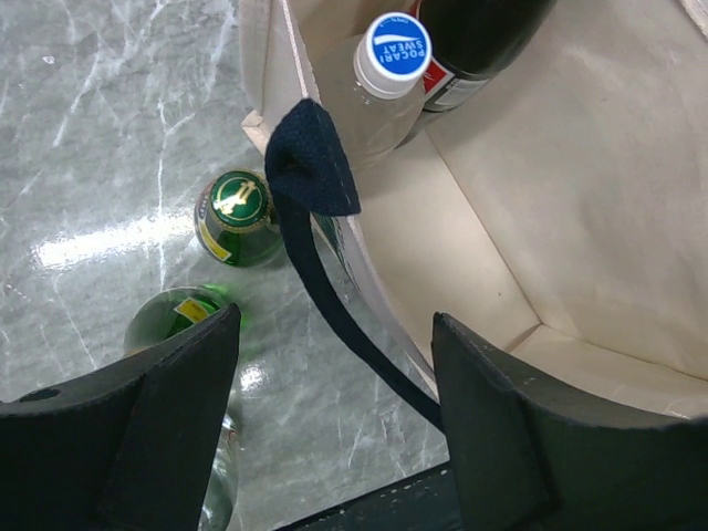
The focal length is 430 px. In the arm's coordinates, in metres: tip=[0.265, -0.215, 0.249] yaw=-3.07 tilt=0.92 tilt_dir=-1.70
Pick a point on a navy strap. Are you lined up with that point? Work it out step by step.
Navy strap: pixel (308, 172)
Spot straight below the gripper: (277, 291)
Gap right in the image ≈ -0.013 m, ignoring height (the point only appears right of the landing spot because of the viewpoint)
Gap up in the image ≈ 0.048 m
Image right, in the arm's axes = (cos(yaw), sin(yaw)) = (cos(-3.07), sin(-3.07)) = (-0.997, -0.072)
Image up, in the arm's axes = (-sin(yaw), cos(yaw)) = (0.072, -0.997)
Move = gap right * image right + gap up * image up = -0.013 * (-0.997, -0.072) + 0.048 * (0.072, -0.997) = (0.016, -0.047) m
New position = tip + move = (0.265, -0.215) + (0.016, -0.047) = (0.281, -0.262) m
Distance to move = sqrt(0.016^2 + (-0.047)^2) = 0.050 m
Lined up (within 0.02 m)? 0.050 >= 0.02, so no
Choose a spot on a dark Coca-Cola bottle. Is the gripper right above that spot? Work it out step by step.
Dark Coca-Cola bottle: pixel (478, 35)
Spot straight below the gripper: (277, 291)
Gap right in the image ≈ 0.075 m
Gap up in the image ≈ 0.130 m
Image right, in the arm's axes = (cos(yaw), sin(yaw)) = (cos(-3.07), sin(-3.07)) = (-0.997, -0.072)
Image up, in the arm's axes = (-sin(yaw), cos(yaw)) = (0.072, -0.997)
Move = gap right * image right + gap up * image up = 0.075 * (-0.997, -0.072) + 0.130 * (0.072, -0.997) = (-0.065, -0.135) m
New position = tip + move = (0.265, -0.215) + (-0.065, -0.135) = (0.200, -0.350) m
Distance to move = sqrt((-0.065)^2 + (-0.135)^2) = 0.150 m
Lined up (within 0.02 m)? 0.150 >= 0.02, so no
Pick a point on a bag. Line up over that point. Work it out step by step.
Bag: pixel (544, 215)
Spot straight below the gripper: (277, 291)
Gap right in the image ≈ 0.207 m
Gap up in the image ≈ 0.066 m
Image right, in the arm's axes = (cos(yaw), sin(yaw)) = (cos(-3.07), sin(-3.07)) = (-0.997, -0.072)
Image up, in the arm's axes = (-sin(yaw), cos(yaw)) = (0.072, -0.997)
Move = gap right * image right + gap up * image up = 0.207 * (-0.997, -0.072) + 0.066 * (0.072, -0.997) = (-0.202, -0.081) m
New position = tip + move = (0.265, -0.215) + (-0.202, -0.081) = (0.063, -0.296) m
Distance to move = sqrt((-0.202)^2 + (-0.081)^2) = 0.218 m
Lined up to begin with (within 0.02 m)? 0.218 >= 0.02, so no
